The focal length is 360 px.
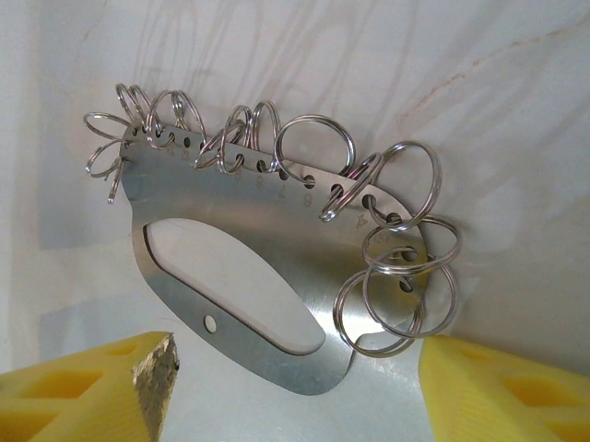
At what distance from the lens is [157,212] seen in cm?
16.8

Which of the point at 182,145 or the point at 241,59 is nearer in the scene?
the point at 241,59

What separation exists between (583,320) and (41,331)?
34.2 cm

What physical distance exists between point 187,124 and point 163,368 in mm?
98

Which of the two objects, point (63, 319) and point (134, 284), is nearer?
point (134, 284)

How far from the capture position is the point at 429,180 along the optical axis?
0.307 ft

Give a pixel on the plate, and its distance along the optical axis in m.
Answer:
[277,249], 0.125 m

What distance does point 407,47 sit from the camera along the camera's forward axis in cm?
9.3

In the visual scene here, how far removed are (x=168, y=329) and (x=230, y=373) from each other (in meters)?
0.043

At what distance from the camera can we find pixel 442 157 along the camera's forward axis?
9.1 cm

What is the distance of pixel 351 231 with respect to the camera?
10.8 cm

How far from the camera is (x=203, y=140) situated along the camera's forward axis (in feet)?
0.467

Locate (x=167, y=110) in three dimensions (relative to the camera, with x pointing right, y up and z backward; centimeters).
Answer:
(-5.5, 4.8, -15.7)

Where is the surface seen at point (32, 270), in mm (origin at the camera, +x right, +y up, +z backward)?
(-205, -39, -283)

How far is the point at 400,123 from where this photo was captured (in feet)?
0.317

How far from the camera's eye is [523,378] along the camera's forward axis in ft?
0.232
